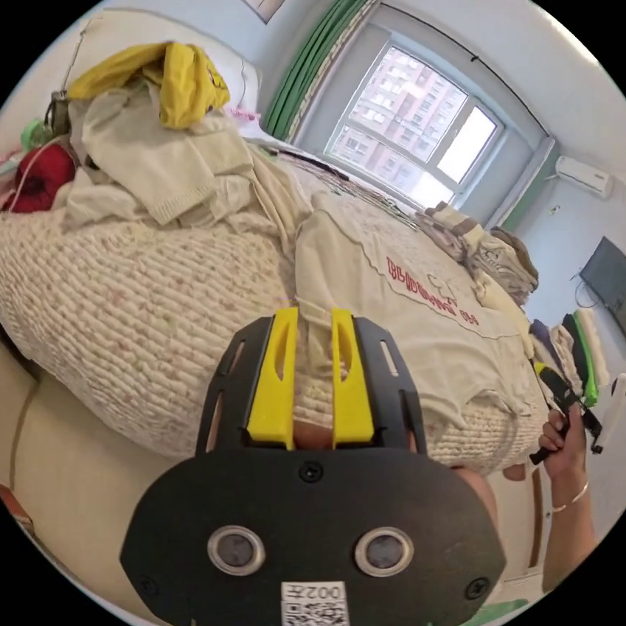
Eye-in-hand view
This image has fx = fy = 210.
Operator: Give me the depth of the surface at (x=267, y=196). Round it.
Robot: 28 cm.
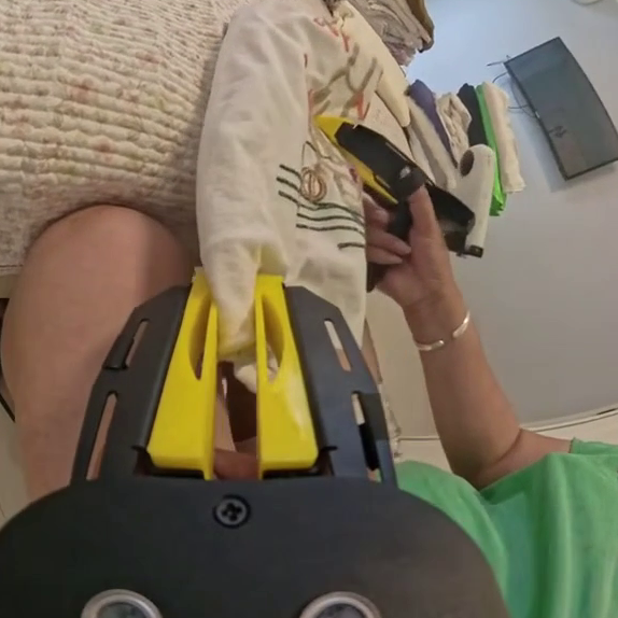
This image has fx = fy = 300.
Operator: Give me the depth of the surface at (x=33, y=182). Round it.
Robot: 13 cm.
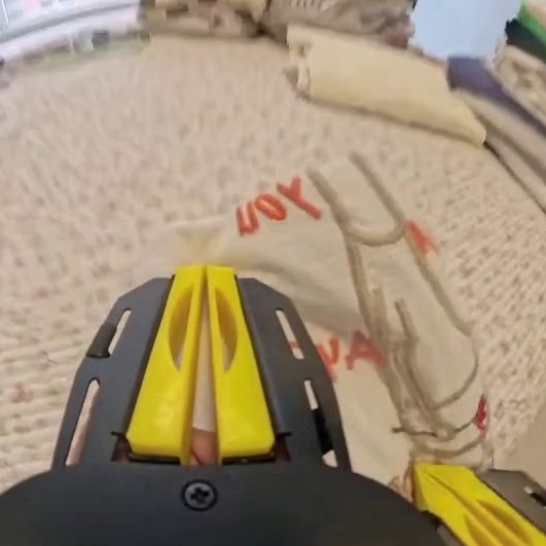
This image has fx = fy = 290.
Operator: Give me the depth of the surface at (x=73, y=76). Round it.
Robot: 46 cm.
